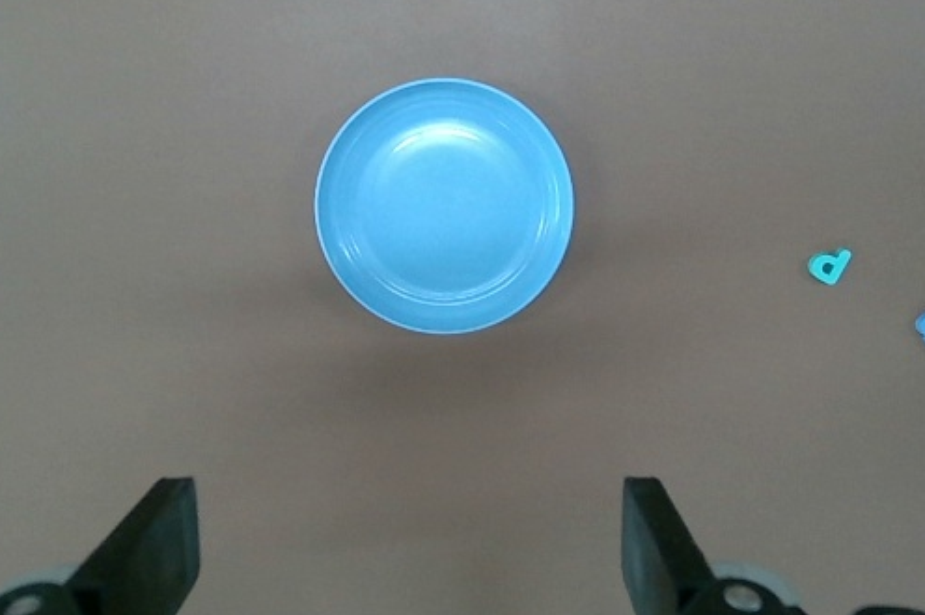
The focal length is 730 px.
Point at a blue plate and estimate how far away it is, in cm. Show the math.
Position in the image: (444, 207)
Endpoints: (316, 205), (573, 205)
Apparent size = 573 - 316 = 257 px
Physical size ≈ 19.6 cm
Depth = focal length * physical size / apparent size = 730 * 19.6 / 257 = 55.7 cm
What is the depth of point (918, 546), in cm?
62.7
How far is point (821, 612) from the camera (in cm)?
63.4
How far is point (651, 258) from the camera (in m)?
0.58
